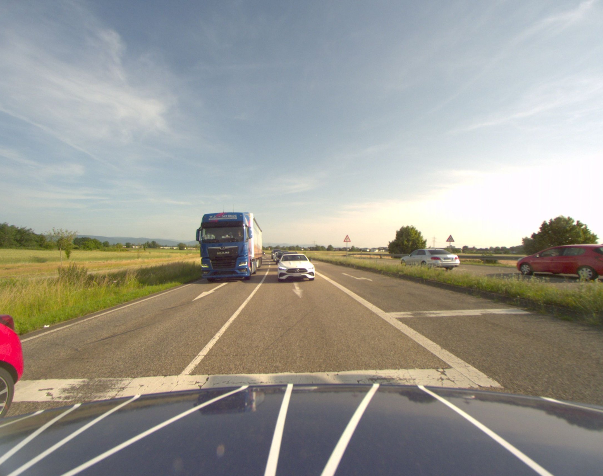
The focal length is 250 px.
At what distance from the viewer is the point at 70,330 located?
5530 millimetres

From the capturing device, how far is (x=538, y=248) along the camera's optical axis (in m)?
26.0

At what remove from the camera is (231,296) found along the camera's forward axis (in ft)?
31.4

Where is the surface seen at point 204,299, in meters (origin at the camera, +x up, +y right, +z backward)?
(-2.25, -3.55, -8.89)

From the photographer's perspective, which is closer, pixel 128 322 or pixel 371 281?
pixel 128 322

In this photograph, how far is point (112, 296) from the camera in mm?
10141

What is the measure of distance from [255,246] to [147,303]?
973 centimetres

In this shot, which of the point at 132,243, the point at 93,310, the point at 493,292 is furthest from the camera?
the point at 132,243

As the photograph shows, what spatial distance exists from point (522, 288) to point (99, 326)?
11513 millimetres

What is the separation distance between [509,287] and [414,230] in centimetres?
3573

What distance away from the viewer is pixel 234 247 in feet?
42.1

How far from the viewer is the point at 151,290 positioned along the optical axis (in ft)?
37.7

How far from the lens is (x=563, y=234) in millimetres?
25232

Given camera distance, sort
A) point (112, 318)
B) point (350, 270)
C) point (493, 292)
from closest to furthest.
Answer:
point (112, 318), point (493, 292), point (350, 270)

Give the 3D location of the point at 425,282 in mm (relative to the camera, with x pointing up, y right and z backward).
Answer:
(-1936, 5242, -10955)

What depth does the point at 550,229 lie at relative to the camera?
2626cm

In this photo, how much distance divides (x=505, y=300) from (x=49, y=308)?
43.1 feet

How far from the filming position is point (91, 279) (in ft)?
43.8

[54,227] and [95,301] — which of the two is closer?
[95,301]

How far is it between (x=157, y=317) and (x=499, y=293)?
9.77 meters

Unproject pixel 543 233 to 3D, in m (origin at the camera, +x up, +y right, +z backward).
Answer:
(0.38, 24.35, -26.96)

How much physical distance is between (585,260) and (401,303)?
9.12 metres
